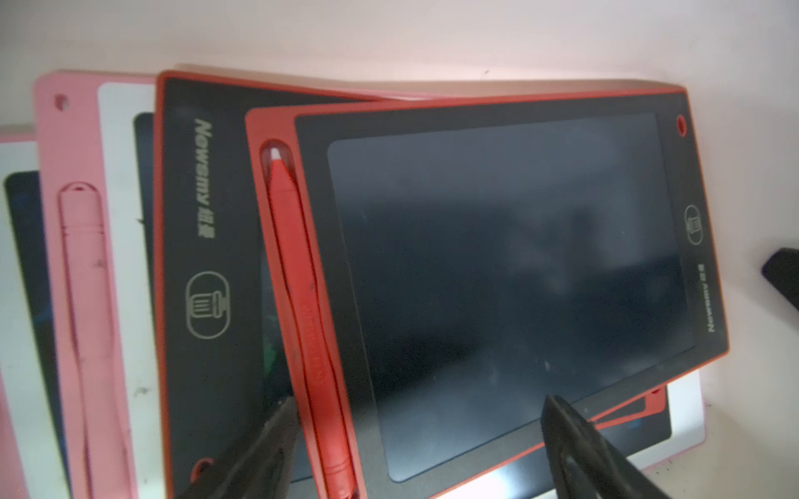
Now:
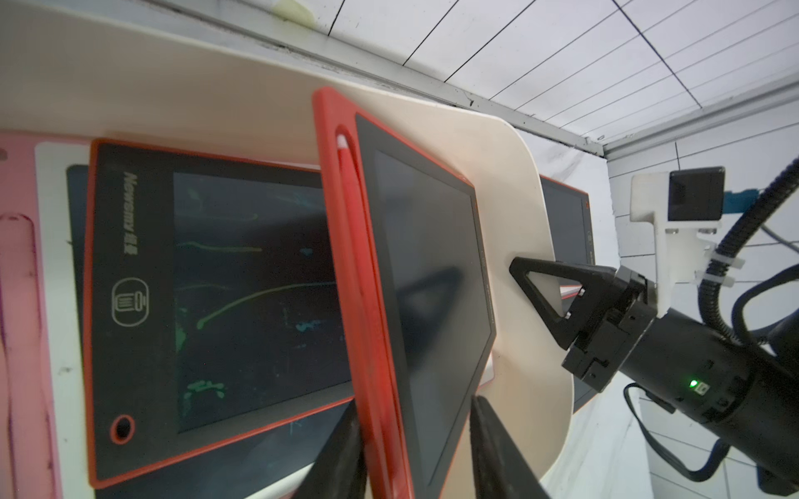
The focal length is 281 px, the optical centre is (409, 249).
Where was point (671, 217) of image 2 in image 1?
moved
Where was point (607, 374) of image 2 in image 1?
moved
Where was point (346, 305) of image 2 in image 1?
moved
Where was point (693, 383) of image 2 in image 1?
moved
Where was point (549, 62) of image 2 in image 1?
out of view
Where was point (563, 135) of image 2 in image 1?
out of view
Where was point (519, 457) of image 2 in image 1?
on the gripper
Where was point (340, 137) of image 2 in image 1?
moved
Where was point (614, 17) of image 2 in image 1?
out of view
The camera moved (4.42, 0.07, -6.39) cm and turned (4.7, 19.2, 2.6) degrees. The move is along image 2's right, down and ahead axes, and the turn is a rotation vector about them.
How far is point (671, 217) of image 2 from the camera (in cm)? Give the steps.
Match in image 1: it moved, so can't triangulate
Depth ≈ 18.3 cm
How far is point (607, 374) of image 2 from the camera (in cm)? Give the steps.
Match in image 1: it moved, so can't triangulate
Depth ≈ 19.5 cm
